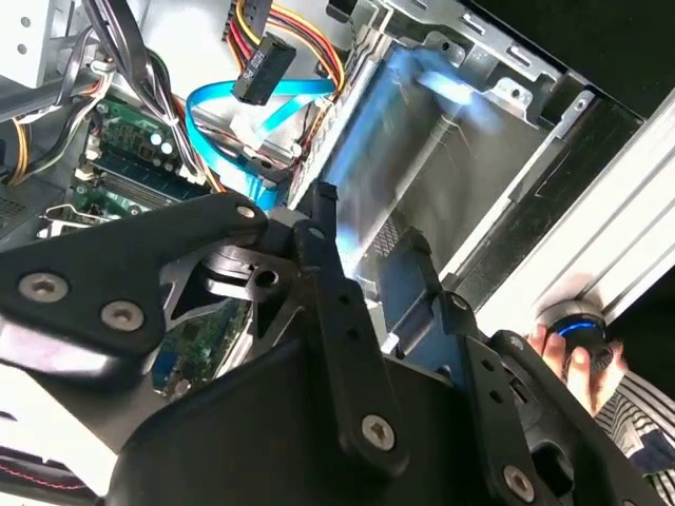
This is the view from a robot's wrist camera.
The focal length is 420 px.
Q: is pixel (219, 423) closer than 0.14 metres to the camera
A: yes
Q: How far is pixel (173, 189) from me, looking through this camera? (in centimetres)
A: 31.5 centimetres
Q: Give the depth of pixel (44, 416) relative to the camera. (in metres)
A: 0.062 metres
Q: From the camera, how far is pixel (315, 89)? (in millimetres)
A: 219 millimetres
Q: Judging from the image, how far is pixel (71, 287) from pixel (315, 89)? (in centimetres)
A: 18.0 centimetres
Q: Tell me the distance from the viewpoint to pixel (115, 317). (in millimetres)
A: 66 millimetres
